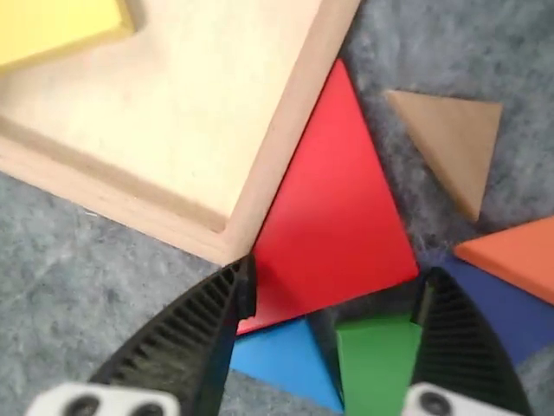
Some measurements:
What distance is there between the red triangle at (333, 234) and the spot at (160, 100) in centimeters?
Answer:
6.8 cm
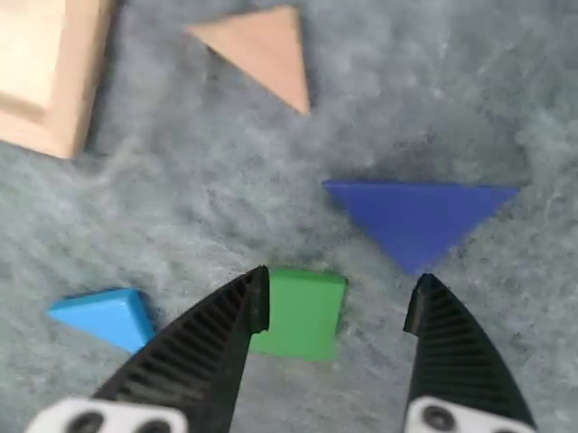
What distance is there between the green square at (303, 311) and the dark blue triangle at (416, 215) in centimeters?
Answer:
5.6 cm
